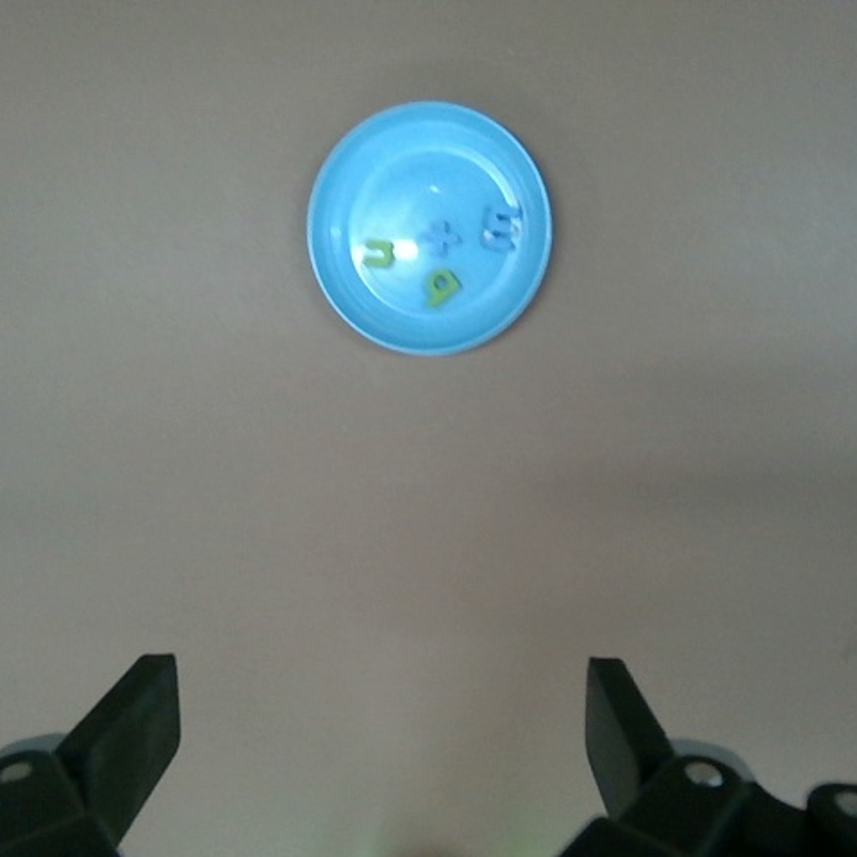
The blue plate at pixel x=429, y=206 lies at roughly 57.9 cm from the camera.
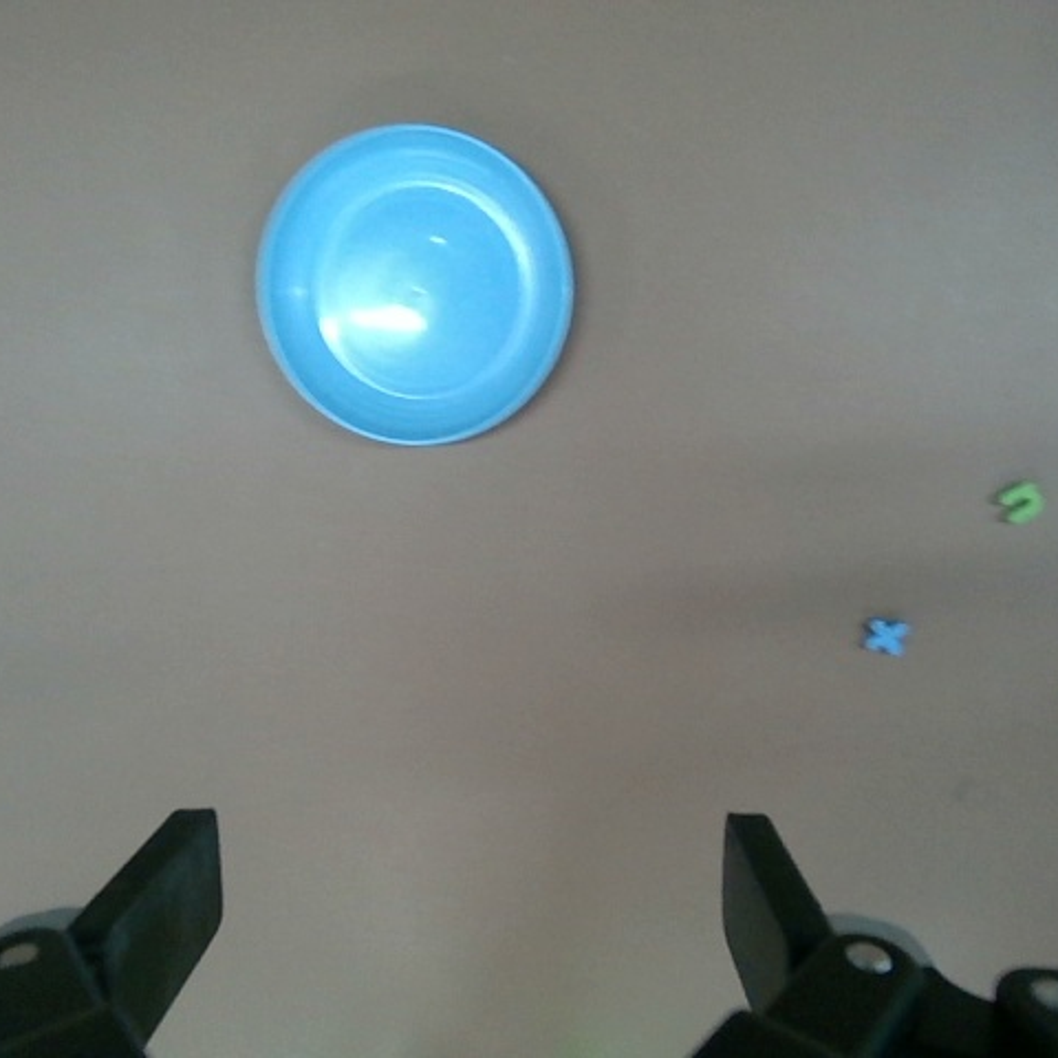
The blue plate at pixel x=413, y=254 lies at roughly 56.1 cm from the camera.
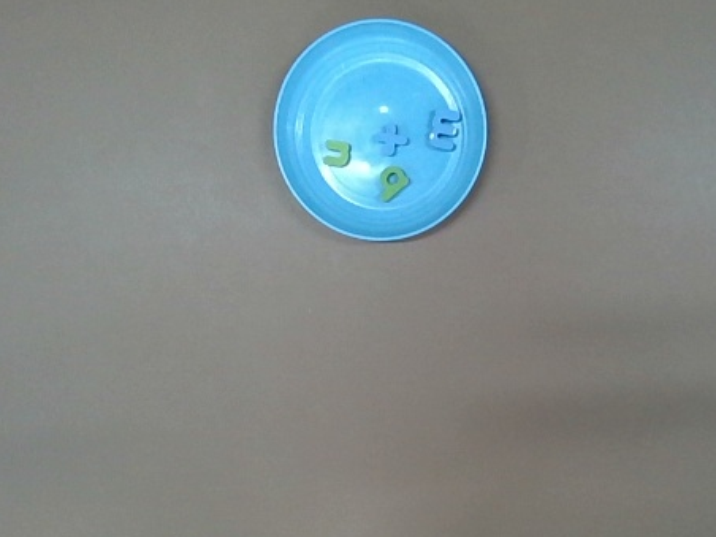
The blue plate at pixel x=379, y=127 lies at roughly 58.7 cm from the camera.
